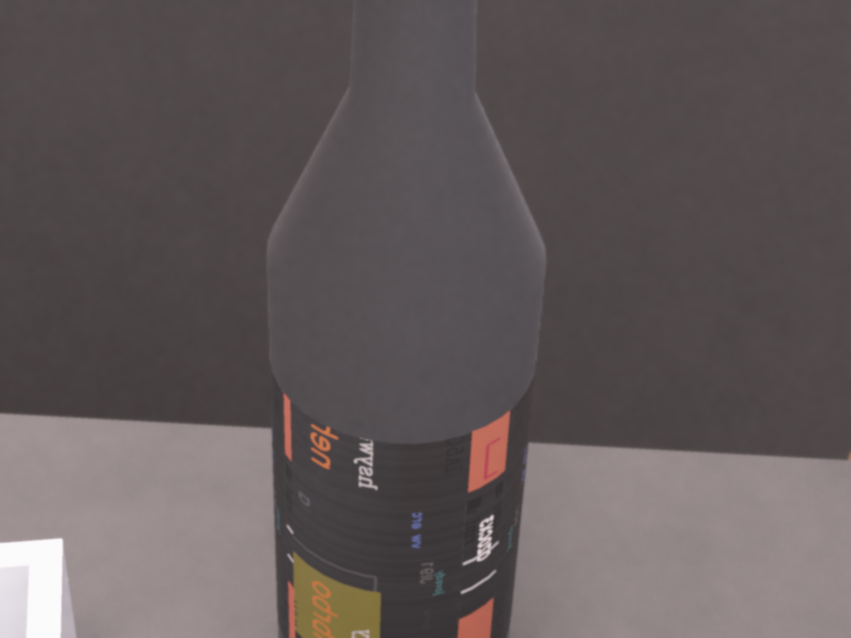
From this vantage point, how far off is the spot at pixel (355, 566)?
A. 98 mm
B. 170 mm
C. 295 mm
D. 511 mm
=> D. 511 mm
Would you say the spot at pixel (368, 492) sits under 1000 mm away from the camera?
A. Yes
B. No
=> A. Yes
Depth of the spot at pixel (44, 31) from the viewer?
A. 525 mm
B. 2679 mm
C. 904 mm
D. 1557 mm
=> C. 904 mm
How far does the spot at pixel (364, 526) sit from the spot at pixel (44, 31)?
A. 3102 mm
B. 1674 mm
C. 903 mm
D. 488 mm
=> D. 488 mm
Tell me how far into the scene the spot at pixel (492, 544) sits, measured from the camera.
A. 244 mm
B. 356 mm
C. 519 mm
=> C. 519 mm
